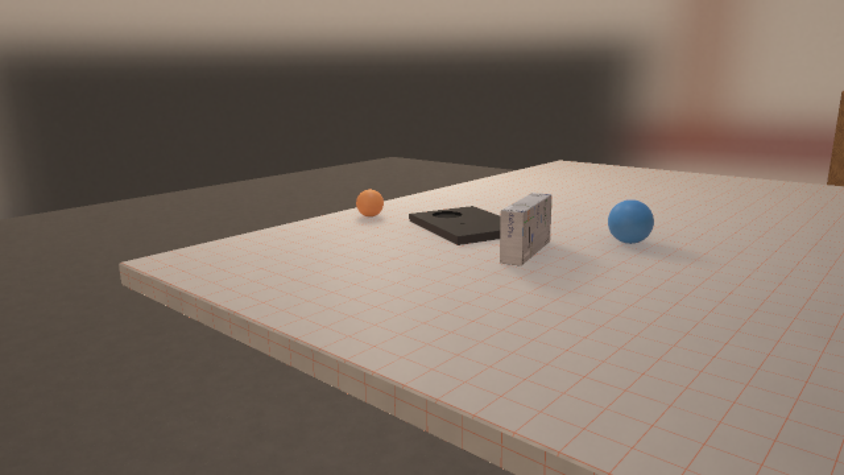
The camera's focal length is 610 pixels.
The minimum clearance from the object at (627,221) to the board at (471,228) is 10.4 cm.
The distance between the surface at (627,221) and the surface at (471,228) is 20.1 cm.
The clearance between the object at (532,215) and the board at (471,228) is 2.2 cm.
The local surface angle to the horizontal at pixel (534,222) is 90°.
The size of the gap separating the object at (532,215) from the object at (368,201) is 24.8 cm.
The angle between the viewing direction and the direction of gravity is 75°.
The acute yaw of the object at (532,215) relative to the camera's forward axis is 28°.
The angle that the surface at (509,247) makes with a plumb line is 0°.
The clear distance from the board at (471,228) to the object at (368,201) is 4.9 cm.
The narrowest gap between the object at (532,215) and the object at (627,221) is 7.3 cm.
